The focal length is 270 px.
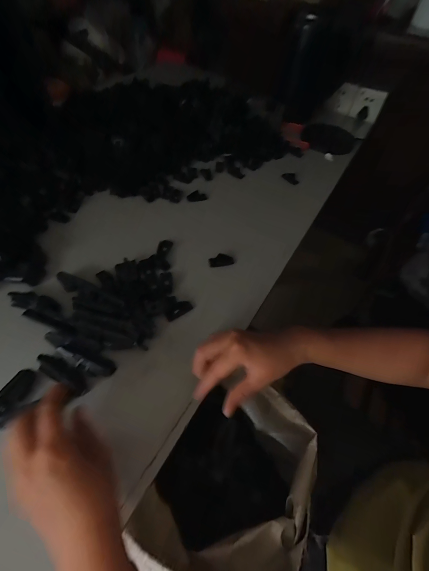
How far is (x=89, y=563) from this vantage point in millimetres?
202

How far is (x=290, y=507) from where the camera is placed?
0.34m

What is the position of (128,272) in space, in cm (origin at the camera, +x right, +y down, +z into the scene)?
(-13.5, -2.1, 43.1)

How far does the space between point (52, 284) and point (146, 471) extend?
0.29 meters

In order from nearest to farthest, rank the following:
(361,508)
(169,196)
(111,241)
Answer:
(361,508) < (111,241) < (169,196)

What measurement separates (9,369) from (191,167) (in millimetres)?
515

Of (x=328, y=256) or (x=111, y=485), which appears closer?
(x=111, y=485)

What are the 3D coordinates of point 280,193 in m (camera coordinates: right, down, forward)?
(0.153, -0.213, 0.634)

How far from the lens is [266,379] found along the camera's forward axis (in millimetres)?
303

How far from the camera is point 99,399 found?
1.108 ft

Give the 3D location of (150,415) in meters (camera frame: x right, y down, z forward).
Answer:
(-0.084, 0.169, 0.356)

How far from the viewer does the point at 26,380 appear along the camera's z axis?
323 millimetres

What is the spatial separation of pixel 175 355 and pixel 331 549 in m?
0.29

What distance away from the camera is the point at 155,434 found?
349mm

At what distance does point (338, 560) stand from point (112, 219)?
58.2 cm

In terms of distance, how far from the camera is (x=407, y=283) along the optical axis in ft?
2.23

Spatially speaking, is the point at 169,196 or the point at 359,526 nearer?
the point at 359,526

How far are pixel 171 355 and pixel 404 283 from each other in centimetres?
62.1

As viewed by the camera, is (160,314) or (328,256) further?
(328,256)

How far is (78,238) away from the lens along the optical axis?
476 millimetres

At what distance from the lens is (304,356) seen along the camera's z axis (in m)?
0.32

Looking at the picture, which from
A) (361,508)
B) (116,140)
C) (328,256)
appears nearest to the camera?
(361,508)

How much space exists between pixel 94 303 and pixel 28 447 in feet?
0.61
